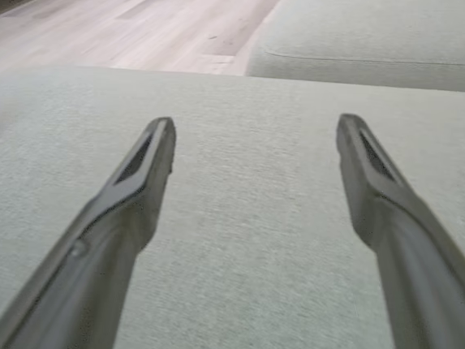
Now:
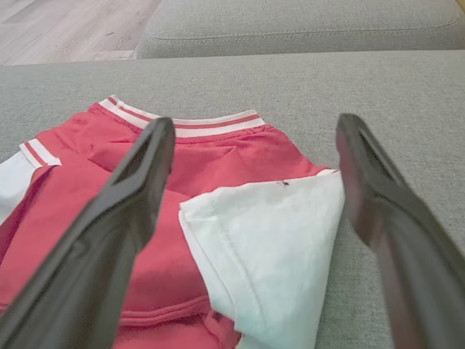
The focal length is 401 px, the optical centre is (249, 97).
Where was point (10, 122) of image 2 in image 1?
[125, 136]
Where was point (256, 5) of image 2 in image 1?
[384, 26]
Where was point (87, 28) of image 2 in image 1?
[191, 30]
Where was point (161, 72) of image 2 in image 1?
[283, 98]
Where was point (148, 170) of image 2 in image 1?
on the gripper
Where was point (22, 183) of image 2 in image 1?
hidden
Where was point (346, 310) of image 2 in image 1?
out of view
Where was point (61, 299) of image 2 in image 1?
on the gripper
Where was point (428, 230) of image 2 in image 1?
on the gripper
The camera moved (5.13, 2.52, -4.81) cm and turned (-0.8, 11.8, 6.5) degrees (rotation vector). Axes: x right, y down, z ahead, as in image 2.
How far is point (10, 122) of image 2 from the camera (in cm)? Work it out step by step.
In image 1: (125, 136)
Lens distortion: small
With the camera's turn undone = (125, 136) rotated by (0.8, -11.8, -6.5) degrees = (33, 154)
Disparity in y = 154 − 122 = 32 px
Pixels from centre = 154 − 97 = 57 px
Depth = (focal length × move down − pixels from centre × move ahead) ÷ disparity = (401 × 2.52 − 57 × (-4.81)) ÷ 32 = (1010.52 − (-274.17)) ÷ 32 = 1284.69 ÷ 32 = 40.1 cm
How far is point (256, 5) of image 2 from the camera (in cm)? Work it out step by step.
In image 1: (384, 26)
Lens distortion: small
With the camera's turn undone = (384, 26) rotated by (0.8, -11.8, -6.5) degrees = (289, 14)
Disparity in x = 289 − 256 = 33 px
Pixels from centre = 289 − 249 = 40 px
Depth = (focal length × move right − pixels from centre × move ahead) ÷ disparity = (401 × 5.13 − 40 × (-4.81)) ÷ 33 = (2057.13 − (-192.4)) ÷ 33 = 2249.53 ÷ 33 = 68.2 cm
